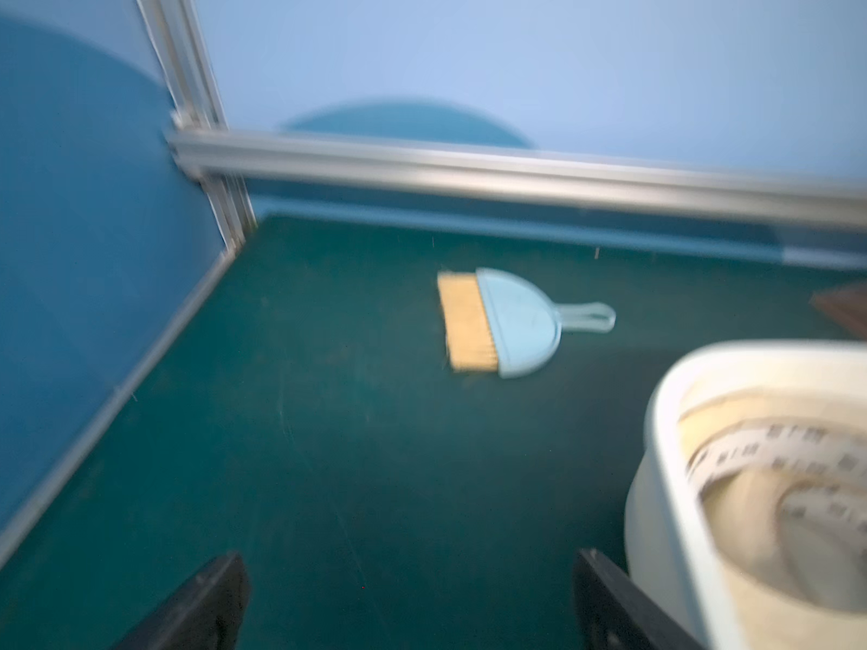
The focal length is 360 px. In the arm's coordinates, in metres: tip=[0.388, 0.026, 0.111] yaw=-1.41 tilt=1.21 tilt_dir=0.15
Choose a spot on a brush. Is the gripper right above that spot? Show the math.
Brush: pixel (505, 320)
Spot straight below the gripper: (407, 616)
Error right in the picture ≈ 0.083 m
Error up in the picture ≈ 0.190 m
Picture right, in the arm's axes = (cos(yaw), sin(yaw)) = (cos(-1.41), sin(-1.41)) = (0.160, -0.987)
Picture up, in the arm's axes = (-sin(yaw), cos(yaw)) = (0.987, 0.160)
Move = error right · picture right + error up · picture up = 0.083 · (0.160, -0.987) + 0.190 · (0.987, 0.160) = (0.201, -0.052) m
New position = tip + move = (0.388, 0.026) + (0.201, -0.052) = (0.589, -0.026) m
Distance to move = √(0.201² + (-0.052)²) = 0.208 m
Lined up (within 0.02 m)? 0.208 ≥ 0.02, so no
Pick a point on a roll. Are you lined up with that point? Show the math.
Roll: pixel (729, 410)
Spot straight below the gripper: (407, 616)
Error right in the picture ≈ 0.163 m
Error up in the picture ≈ 0.071 m
Picture right, in the arm's axes = (cos(yaw), sin(yaw)) = (cos(-1.41), sin(-1.41)) = (0.160, -0.987)
Picture up, in the arm's axes = (-sin(yaw), cos(yaw)) = (0.987, 0.160)
Move = error right · picture right + error up · picture up = 0.163 · (0.160, -0.987) + 0.071 · (0.987, 0.160) = (0.096, -0.150) m
New position = tip + move = (0.388, 0.026) + (0.096, -0.150) = (0.484, -0.124) m
Distance to move = √(0.096² + (-0.150)²) = 0.178 m
Lined up (within 0.02 m)? 0.178 ≥ 0.02, so no
